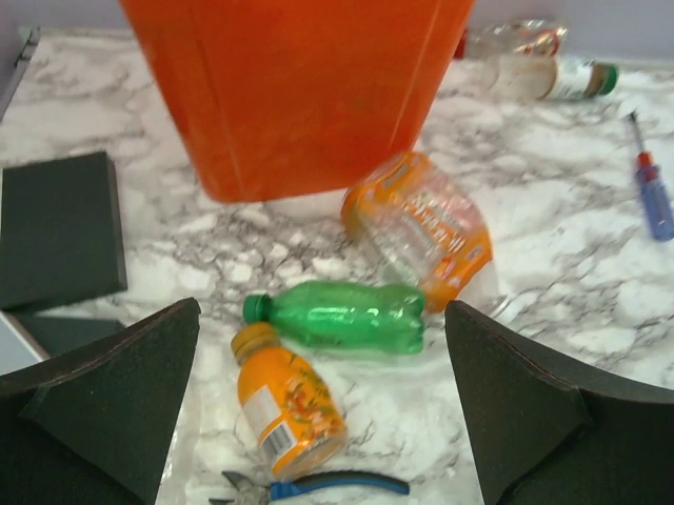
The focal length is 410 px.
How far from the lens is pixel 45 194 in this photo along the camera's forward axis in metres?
0.41

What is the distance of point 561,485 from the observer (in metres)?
0.07

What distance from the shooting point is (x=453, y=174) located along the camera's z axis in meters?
0.49

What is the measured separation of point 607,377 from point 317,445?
24.1 centimetres

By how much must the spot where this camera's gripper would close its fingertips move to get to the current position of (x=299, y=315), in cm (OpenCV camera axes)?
(-2.7, 2.9, 19.7)

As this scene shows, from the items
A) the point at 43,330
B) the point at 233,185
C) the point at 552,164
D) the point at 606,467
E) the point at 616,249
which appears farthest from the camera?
the point at 552,164

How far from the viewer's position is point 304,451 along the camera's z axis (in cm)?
28.1

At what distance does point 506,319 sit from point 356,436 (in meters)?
0.19

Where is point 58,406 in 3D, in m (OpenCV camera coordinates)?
(-0.052, 0.027, 0.075)

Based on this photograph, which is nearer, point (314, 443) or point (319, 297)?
point (314, 443)

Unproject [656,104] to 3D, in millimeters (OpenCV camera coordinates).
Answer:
(447, -217, 577)

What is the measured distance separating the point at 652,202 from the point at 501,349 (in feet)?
1.68

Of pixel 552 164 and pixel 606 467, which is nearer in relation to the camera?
pixel 606 467

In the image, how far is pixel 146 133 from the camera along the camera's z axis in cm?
48.3

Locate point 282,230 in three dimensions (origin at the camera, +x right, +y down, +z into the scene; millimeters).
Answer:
(-61, -28, 437)

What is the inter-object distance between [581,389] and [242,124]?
32.8 centimetres

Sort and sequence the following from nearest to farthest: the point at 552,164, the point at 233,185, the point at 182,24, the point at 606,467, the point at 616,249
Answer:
the point at 606,467
the point at 182,24
the point at 233,185
the point at 616,249
the point at 552,164

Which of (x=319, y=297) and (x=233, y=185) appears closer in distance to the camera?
(x=319, y=297)

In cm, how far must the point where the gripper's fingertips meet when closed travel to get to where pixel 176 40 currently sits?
22.1

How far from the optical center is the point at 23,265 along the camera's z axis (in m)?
0.37

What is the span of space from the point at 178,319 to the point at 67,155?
1.441ft

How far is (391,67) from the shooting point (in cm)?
32.7

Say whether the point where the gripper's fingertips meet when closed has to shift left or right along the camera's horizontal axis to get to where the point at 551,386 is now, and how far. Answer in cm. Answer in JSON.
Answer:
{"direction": "right", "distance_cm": 4.6}

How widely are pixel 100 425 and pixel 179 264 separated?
34.2cm

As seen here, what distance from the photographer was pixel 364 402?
36.5 centimetres

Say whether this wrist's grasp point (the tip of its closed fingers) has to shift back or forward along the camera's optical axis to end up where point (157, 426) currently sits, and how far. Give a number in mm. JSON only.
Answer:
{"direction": "back", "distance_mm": 34}

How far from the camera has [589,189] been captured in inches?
19.53
